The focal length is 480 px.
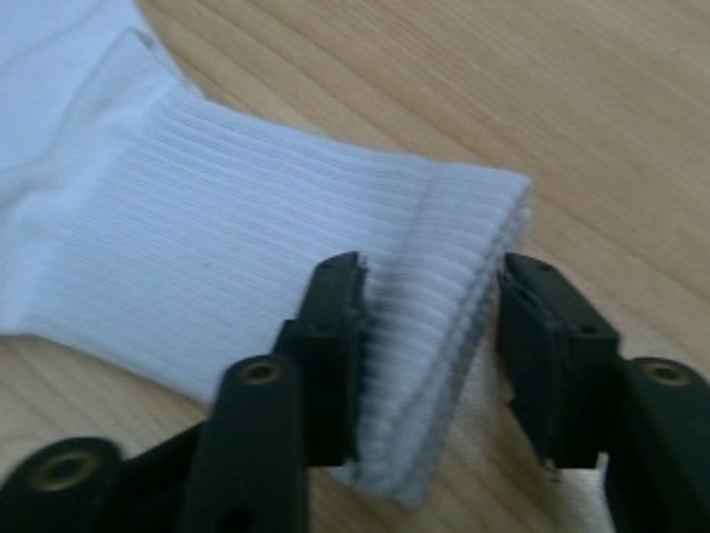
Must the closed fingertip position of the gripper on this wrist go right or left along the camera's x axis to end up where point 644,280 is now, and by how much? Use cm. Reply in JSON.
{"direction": "right", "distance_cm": 5.2}

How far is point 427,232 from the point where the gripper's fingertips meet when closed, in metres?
0.02

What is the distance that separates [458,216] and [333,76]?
75 millimetres

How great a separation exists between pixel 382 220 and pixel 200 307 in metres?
0.04

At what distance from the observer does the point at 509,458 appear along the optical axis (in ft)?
0.33

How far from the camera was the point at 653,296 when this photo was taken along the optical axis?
109mm

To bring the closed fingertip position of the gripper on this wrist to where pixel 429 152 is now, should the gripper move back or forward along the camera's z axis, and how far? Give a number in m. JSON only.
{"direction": "forward", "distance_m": 0.020}

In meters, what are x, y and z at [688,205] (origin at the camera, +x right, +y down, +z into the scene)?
(0.084, -0.015, 0.115)

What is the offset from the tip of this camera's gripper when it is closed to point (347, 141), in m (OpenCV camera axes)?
(-0.019, -0.041, 0.022)

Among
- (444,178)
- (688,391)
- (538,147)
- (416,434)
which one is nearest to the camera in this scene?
(688,391)

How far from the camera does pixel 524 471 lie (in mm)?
100

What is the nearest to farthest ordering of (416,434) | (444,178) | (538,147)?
(416,434), (444,178), (538,147)

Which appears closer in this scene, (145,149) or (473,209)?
(473,209)

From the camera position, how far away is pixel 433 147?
0.13 m

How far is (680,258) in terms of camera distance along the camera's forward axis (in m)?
0.11

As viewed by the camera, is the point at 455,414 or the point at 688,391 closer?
the point at 688,391

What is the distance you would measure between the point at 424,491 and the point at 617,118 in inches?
4.28

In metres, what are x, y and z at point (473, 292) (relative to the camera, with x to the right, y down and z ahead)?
(0.023, 0.005, 0.091)

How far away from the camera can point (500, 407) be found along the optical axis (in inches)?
4.07

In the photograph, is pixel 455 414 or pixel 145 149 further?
pixel 145 149

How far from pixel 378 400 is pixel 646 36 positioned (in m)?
0.13

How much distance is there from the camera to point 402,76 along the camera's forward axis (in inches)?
5.67

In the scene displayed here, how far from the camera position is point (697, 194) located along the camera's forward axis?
0.12m

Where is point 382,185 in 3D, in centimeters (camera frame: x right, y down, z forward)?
(0.7, -1.9, 11.4)

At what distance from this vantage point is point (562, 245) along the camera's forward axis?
4.60 inches

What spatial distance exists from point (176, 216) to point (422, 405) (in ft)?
0.24

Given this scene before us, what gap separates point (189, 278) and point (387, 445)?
2.26 inches
